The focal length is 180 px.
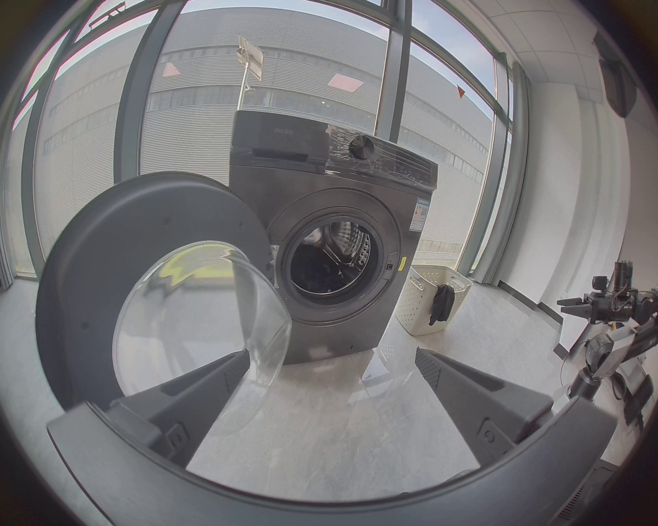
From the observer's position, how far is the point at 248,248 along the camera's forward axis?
0.310m

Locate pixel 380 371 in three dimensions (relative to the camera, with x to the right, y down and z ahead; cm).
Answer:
(23.9, 49.3, 71.5)

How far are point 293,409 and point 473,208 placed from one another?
2.314m

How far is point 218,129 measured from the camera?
28.56 inches

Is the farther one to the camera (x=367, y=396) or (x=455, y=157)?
(x=455, y=157)

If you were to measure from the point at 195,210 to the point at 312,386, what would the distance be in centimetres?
71.1

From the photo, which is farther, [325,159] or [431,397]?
[431,397]

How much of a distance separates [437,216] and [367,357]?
135.3 cm

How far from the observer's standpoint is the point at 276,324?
319 mm

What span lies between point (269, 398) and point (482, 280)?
2455mm

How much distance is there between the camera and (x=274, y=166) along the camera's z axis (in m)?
0.355

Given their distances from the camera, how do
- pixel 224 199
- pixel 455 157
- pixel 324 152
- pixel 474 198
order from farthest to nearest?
pixel 474 198 > pixel 455 157 > pixel 324 152 > pixel 224 199

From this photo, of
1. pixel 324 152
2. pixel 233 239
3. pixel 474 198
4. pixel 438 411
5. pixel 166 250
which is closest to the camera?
pixel 166 250

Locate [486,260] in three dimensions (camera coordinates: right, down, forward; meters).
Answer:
(1.868, -0.022, 1.671)

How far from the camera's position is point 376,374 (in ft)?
2.292

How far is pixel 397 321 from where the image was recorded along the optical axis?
105.6 centimetres

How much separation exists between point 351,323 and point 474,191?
193.1 centimetres

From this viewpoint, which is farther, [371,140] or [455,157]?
[455,157]

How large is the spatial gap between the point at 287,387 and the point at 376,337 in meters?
0.442

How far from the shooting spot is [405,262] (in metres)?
0.611

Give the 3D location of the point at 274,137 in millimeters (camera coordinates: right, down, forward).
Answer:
(-114, -266, 321)

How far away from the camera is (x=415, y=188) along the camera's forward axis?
0.484m

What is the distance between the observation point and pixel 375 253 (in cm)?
57.8
